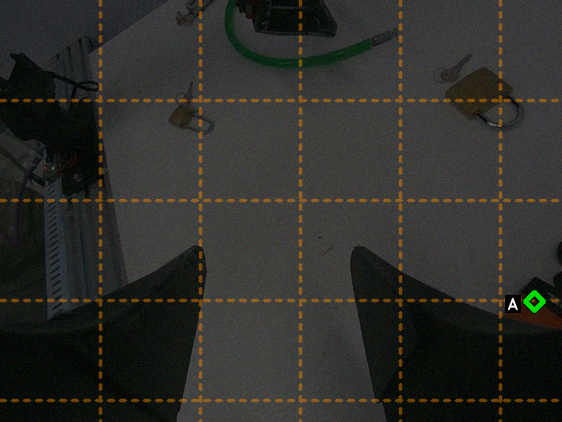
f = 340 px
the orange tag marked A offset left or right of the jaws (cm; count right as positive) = +19.1
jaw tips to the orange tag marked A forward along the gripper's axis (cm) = 3.0
